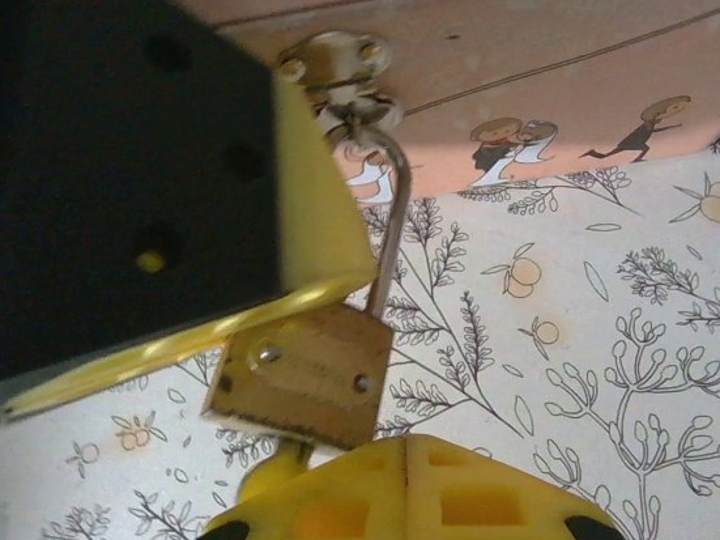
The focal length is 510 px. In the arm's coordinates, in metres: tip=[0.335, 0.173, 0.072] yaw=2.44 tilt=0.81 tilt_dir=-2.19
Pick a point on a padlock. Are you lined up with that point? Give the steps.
Padlock: pixel (303, 375)
Spot straight below the gripper: (420, 463)
Offset right in the picture ≈ -0.015 m
Offset up in the picture ≈ 0.013 m
Picture right, in the arm's axes = (cos(yaw), sin(yaw)) = (cos(2.44), sin(2.44)) = (-0.764, 0.645)
Picture up, in the arm's axes = (-sin(yaw), cos(yaw)) = (-0.645, -0.764)
Move = offset right * picture right + offset up * picture up = -0.015 * (-0.764, 0.645) + 0.013 * (-0.645, -0.764) = (0.003, -0.020) m
Target = tip + move = (0.335, 0.173) + (0.003, -0.020) = (0.338, 0.153) m
Length of the move = sqrt(0.003^2 + (-0.020)^2) = 0.02022 m
Lined up (within 0.02 m)? 0.02022 >= 0.02, so no
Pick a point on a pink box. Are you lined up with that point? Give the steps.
Pink box: pixel (525, 46)
Spot straight below the gripper: (420, 463)
Offset right in the picture ≈ 0.029 m
Offset up in the picture ≈ 0.082 m
Picture right, in the arm's axes = (cos(yaw), sin(yaw)) = (cos(2.44), sin(2.44)) = (-0.764, 0.645)
Picture up, in the arm's axes = (-sin(yaw), cos(yaw)) = (-0.645, -0.764)
Move = offset right * picture right + offset up * picture up = 0.029 * (-0.764, 0.645) + 0.082 * (-0.645, -0.764) = (-0.075, -0.044) m
Target = tip + move = (0.335, 0.173) + (-0.075, -0.044) = (0.260, 0.129) m
Length of the move = sqrt((-0.075)^2 + (-0.044)^2) = 0.087 m
Lined up (within 0.02 m)? 0.087 >= 0.02, so no
